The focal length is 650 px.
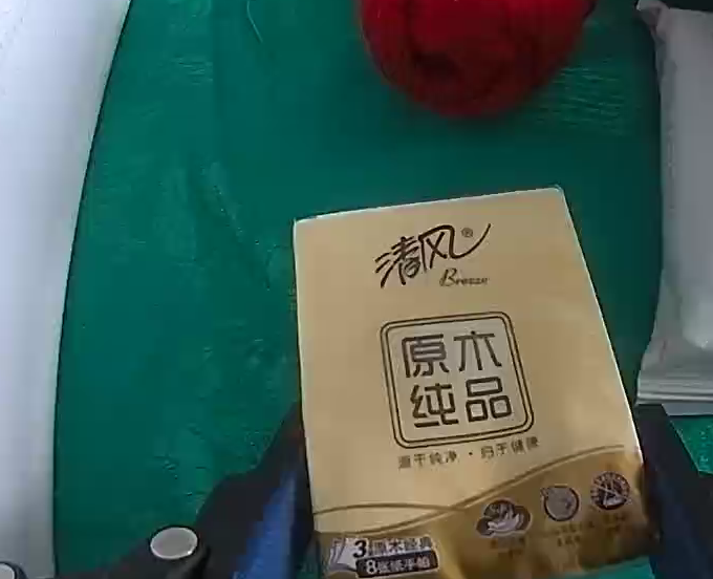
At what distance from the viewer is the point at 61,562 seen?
0.430ft

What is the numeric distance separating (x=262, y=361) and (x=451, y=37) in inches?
3.30

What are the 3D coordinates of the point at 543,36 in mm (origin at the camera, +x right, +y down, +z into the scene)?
(42, -58, 136)

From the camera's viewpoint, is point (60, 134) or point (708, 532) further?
point (60, 134)

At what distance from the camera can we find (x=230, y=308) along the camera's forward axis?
0.504ft

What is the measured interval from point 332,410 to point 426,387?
1.6 cm

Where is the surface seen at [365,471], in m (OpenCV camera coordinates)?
(0.001, 0.029, 0.100)

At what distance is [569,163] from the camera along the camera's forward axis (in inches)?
6.22

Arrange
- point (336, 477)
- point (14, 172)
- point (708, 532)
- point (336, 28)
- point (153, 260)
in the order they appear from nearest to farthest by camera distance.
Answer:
point (708, 532), point (336, 477), point (14, 172), point (153, 260), point (336, 28)

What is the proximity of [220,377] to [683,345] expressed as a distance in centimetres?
10.1

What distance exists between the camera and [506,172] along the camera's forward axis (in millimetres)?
159

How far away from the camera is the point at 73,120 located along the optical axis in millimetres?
174

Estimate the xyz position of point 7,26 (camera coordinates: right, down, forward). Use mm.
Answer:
(-90, -62, 135)

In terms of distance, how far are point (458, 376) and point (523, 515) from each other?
0.025 metres

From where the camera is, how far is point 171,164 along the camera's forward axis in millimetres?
178

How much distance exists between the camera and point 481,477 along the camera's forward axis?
0.096 metres

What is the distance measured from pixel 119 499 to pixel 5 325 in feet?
0.151

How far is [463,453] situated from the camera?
0.324ft

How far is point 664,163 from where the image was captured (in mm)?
143

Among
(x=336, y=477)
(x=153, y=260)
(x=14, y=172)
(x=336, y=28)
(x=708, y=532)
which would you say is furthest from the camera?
(x=336, y=28)

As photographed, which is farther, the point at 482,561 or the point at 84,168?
the point at 84,168

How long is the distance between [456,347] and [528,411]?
1.6 cm

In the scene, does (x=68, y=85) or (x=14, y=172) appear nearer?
(x=14, y=172)
